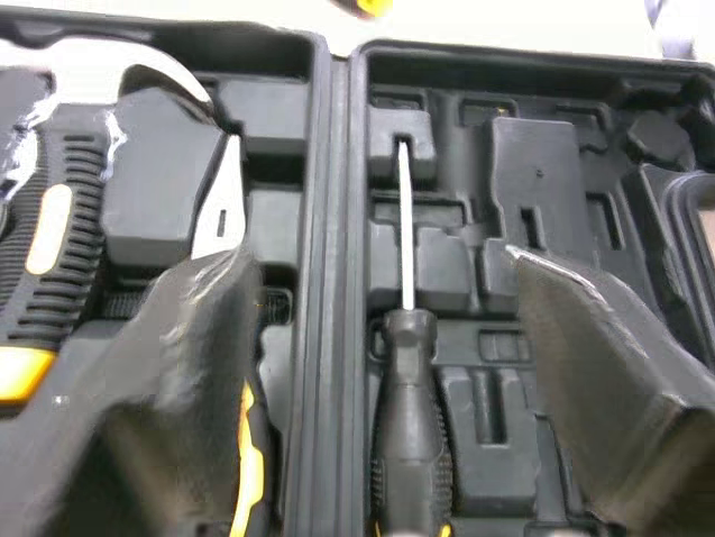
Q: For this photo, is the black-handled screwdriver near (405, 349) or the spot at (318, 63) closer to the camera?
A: the black-handled screwdriver near (405, 349)
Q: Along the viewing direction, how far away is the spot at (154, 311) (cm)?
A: 6.3 cm
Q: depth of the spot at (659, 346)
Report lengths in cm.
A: 6.1 cm
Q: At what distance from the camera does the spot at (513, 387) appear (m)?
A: 0.146 m
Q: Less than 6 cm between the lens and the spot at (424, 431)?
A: no
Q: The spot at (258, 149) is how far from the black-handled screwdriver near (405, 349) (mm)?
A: 97 mm
